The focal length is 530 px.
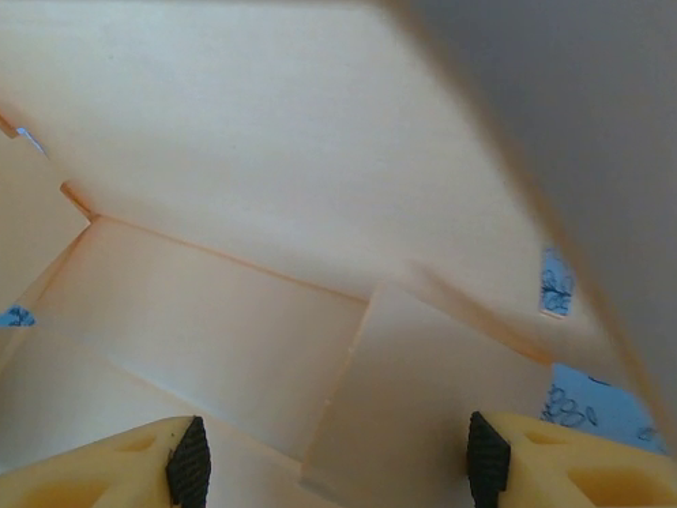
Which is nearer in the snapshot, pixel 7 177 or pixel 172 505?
pixel 172 505

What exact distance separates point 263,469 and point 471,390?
0.05 m

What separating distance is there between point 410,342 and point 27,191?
11.5 centimetres

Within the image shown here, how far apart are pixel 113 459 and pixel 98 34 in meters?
0.07

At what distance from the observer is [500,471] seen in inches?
3.17

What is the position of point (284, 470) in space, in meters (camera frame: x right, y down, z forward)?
(-0.013, 0.051, 0.127)

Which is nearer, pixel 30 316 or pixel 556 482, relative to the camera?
pixel 556 482

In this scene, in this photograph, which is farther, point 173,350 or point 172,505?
point 173,350

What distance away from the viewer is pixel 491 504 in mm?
85

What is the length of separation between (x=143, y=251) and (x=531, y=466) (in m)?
0.13

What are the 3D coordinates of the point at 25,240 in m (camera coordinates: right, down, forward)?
(-0.091, -0.004, 0.151)

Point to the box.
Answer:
(233, 155)

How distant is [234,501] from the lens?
0.420 ft

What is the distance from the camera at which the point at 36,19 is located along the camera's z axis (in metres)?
0.10

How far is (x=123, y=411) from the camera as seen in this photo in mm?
145

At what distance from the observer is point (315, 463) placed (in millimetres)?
99

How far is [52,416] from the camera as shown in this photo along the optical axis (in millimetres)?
152

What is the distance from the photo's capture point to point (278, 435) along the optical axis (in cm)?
13.0
